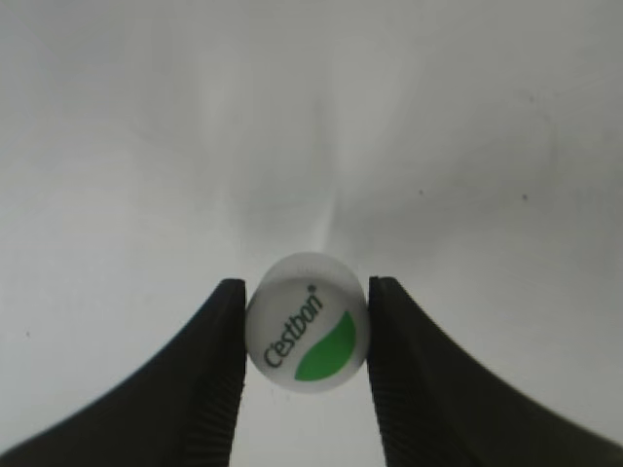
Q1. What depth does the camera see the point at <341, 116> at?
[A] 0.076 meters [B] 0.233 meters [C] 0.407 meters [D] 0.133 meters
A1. D

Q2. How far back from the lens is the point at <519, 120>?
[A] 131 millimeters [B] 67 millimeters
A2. A

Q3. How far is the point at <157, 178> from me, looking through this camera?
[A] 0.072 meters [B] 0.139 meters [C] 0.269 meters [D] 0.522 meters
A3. B

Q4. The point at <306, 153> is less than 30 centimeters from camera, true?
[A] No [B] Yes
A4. B

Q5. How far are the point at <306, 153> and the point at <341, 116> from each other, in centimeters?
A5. 1.4 centimeters

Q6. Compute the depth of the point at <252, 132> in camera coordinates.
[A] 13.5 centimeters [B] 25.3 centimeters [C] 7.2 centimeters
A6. A

